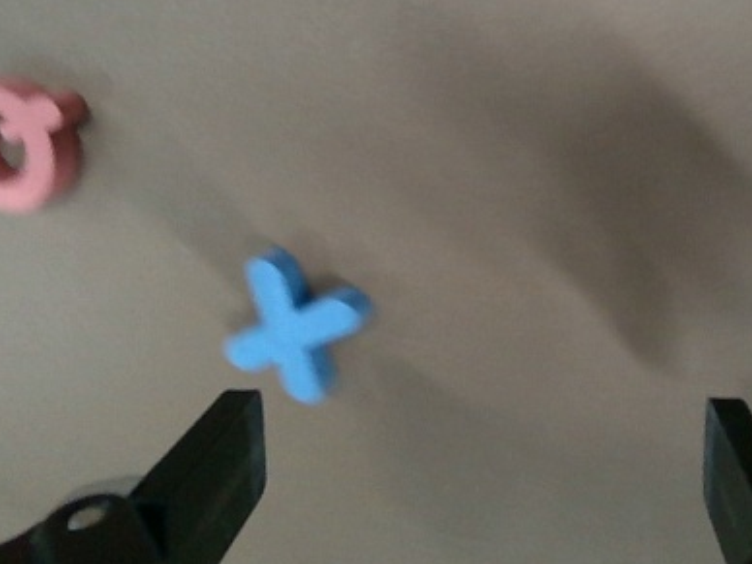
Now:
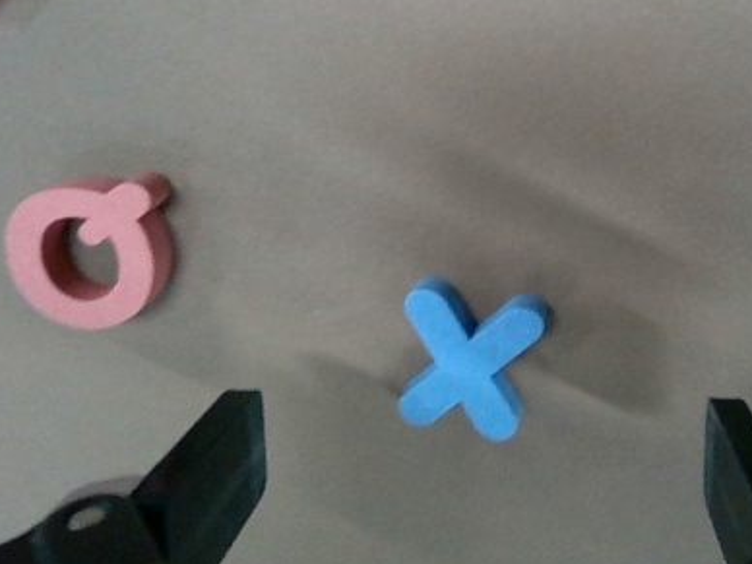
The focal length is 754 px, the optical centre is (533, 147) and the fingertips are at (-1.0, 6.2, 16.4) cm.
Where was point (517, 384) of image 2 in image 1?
[331, 359]
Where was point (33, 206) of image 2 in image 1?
out of view
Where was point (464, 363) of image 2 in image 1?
[287, 331]
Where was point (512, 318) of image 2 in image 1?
[336, 309]
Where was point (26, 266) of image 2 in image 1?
out of view
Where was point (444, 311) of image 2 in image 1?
[279, 283]
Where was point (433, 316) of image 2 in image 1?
[269, 284]
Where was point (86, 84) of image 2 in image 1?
[34, 2]
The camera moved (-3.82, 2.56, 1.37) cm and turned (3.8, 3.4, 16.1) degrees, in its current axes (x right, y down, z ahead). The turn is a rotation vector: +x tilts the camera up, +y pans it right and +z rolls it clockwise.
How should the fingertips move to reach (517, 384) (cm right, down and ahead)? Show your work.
In image 1: (331, 359)
Lens distortion: small
Without the rotation = (331, 359) rotated by (-3.8, -3.4, -16.1) degrees = (354, 474)
Parallax in x = 354 - 517 = -163 px
Pixels from centre = 354 - 533 = -179 px
Depth = (focal length · move right - pixels from centre · move ahead) / parallax = (754 · (-3.82) - (-179) · 1.37) / (-163) = (-2880.28 - (-245.23)) / (-163) = -2635.05 / (-163) = 16.2 cm
Right of the camera = (x - centre x) · depth / focal length = (517 - 533) · 16.2 / 754 = -0.3 cm
Down from the camera = (y - centre y) · depth / focal length = (384 - 147) · 16.2 / 754 = 5.1 cm
From the fingertips = (right, down, depth) - fingertips = (-0.3, 5.1, 16.2) - (-1.0, 6.2, 16.4) = (0.7, -1.1, -0.2) cm
Would the fingertips close on that exact spot? maybe
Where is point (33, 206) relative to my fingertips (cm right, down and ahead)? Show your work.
In image 1: out of view, so can't triangulate
Depth by eye ≈ 15.5 cm
Right of the camera = (x - centre x) · depth / focal length = (33 - 533) · 15.5 / 754 = -10.3 cm
Down from the camera = (y - centre y) · depth / focal length = (206 - 147) · 15.5 / 754 = 1.2 cm
From the fingertips = (right, down, depth) - fingertips = (-10.3, 1.2, 15.5) - (-1.0, 6.2, 16.4) = (-9.3, -5.0, -0.9) cm
Would the fingertips close on that exact spot? no
